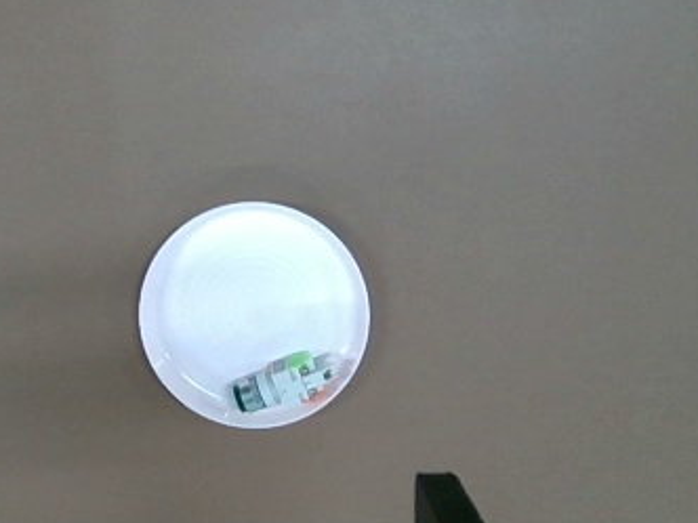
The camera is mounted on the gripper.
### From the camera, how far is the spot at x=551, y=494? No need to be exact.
Roughly 0.72 m from the viewpoint.

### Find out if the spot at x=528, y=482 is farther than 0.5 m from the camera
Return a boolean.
True

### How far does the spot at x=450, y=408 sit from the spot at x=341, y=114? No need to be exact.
Looks like 0.26 m.

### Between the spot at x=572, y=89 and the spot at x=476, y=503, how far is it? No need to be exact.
Around 0.35 m, point to point.

